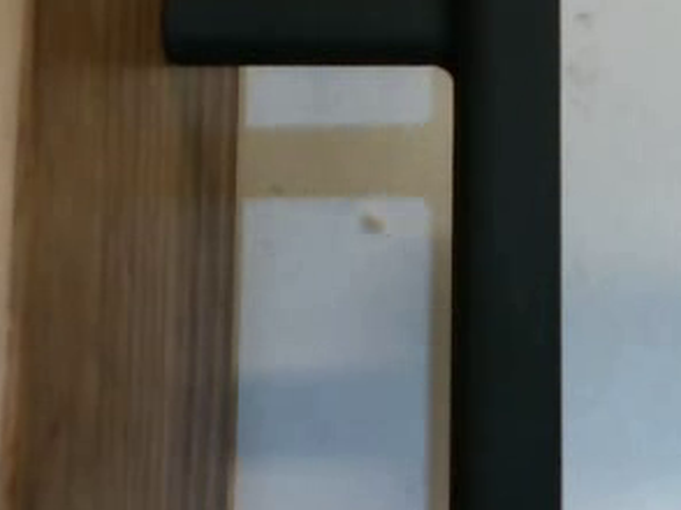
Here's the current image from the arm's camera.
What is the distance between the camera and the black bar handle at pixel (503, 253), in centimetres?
16.4
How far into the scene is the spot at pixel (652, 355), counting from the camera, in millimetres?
250
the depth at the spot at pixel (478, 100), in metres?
0.168
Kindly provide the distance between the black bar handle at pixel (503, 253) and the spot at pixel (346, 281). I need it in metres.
0.100
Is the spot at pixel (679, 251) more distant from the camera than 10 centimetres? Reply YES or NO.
YES
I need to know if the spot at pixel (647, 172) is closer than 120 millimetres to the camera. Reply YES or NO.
NO
